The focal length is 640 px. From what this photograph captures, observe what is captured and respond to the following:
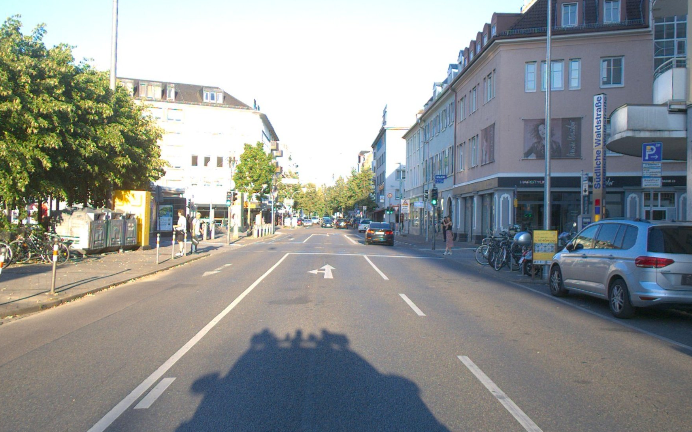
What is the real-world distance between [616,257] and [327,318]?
5293mm

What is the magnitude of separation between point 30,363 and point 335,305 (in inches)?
204

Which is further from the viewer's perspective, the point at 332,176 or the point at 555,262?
the point at 332,176

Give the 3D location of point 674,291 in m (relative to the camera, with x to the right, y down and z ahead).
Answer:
(5.17, 1.13, 10.11)

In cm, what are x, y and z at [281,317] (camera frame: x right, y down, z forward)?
(-98, 148, 970)

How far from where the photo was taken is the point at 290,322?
29.6 feet

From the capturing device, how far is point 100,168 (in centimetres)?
2435

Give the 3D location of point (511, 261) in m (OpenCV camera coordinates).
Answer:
(5.11, 1.35, 19.78)

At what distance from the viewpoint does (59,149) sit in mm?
21563

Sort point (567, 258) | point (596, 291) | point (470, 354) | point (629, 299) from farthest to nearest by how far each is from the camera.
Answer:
point (567, 258) > point (596, 291) > point (629, 299) > point (470, 354)

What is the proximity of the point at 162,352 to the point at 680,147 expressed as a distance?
18082 millimetres

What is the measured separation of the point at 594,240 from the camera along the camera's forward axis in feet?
40.6

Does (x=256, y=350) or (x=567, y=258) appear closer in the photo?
(x=256, y=350)

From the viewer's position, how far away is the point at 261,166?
52401 mm

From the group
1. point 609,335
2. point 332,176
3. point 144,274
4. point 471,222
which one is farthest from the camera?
point 332,176

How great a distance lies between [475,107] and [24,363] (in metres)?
38.6

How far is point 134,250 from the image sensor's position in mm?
25486

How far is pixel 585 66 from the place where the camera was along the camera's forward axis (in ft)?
112

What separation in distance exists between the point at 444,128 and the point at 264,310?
1740 inches

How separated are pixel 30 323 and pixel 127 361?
356 centimetres

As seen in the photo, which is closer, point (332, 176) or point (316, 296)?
point (316, 296)

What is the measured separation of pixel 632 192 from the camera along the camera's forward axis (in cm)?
3337

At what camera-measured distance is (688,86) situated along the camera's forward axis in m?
17.0
